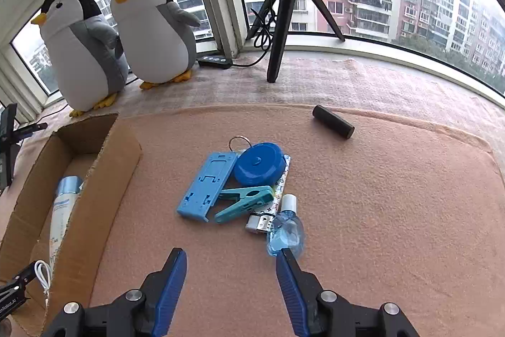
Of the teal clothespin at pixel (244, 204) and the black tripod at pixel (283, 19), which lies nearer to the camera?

the teal clothespin

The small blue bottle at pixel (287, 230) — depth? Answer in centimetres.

roughly 16.9 centimetres

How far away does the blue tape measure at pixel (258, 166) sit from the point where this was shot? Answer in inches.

roughly 7.7 inches

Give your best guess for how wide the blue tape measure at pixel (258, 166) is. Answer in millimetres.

roughly 50 millimetres

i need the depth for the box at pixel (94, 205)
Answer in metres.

roughly 0.187 metres

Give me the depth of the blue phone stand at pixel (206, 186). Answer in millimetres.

roughly 208 millimetres

